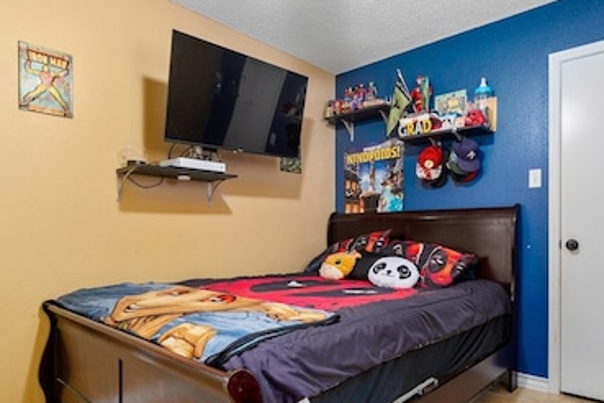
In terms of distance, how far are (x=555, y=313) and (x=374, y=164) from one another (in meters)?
1.84

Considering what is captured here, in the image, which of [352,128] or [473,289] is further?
[352,128]

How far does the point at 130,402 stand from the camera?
5.03 feet

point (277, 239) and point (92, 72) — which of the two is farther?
point (277, 239)

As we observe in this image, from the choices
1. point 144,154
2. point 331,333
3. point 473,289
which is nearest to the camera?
point 331,333

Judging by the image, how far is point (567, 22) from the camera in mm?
2631

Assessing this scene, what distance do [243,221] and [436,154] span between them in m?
1.55

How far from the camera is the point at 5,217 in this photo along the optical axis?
2216mm

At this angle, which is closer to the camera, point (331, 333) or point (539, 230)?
point (331, 333)

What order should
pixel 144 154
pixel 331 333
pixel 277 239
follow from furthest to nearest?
pixel 277 239 > pixel 144 154 > pixel 331 333

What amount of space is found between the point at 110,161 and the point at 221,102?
2.49 feet

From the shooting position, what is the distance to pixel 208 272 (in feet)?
9.78

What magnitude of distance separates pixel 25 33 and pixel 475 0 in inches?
103

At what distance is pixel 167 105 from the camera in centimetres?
254

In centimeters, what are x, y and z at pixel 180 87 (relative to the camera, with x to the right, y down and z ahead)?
(-70, -66, 260)

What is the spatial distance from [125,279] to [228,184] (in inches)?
38.2

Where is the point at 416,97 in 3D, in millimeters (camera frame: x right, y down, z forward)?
(919, -805, 3274)

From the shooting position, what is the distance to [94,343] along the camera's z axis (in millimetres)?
1775

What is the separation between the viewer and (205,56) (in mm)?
2679

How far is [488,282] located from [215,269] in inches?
74.0

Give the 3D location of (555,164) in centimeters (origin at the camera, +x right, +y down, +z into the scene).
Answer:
(165, -23, 258)

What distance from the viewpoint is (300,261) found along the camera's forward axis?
3623 mm

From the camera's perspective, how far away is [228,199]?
314cm
